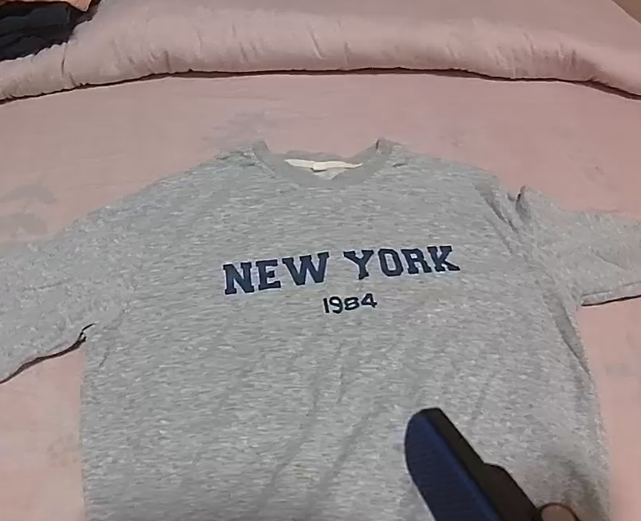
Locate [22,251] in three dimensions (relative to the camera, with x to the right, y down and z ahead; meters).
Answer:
(-0.279, -0.011, 0.408)

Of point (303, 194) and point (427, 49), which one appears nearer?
point (303, 194)

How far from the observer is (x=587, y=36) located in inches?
27.30

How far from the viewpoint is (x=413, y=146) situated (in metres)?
0.550

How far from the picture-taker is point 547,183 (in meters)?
0.532

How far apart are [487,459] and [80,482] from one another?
11.30 inches

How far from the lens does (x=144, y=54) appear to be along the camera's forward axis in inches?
22.92

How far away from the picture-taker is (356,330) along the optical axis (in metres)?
0.383

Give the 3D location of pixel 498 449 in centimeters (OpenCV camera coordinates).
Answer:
(13.6, 13.3, 32.8)

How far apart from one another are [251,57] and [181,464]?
0.502m

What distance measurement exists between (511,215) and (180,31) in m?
0.460

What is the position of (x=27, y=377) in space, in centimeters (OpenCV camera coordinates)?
(-22.7, 9.3, 33.2)

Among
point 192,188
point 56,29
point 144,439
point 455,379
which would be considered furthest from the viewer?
point 56,29

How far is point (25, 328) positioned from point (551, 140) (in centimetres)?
63.9

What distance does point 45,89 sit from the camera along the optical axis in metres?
0.577

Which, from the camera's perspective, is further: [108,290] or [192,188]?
[192,188]

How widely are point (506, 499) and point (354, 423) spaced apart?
26.3 cm

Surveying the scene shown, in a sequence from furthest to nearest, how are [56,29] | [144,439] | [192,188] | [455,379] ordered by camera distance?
[56,29], [192,188], [455,379], [144,439]

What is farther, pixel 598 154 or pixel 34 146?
pixel 598 154

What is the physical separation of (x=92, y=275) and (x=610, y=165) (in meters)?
0.636

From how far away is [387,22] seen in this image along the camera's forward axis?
62.2 centimetres

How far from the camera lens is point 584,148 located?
59.2 centimetres

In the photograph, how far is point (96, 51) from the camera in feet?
1.870
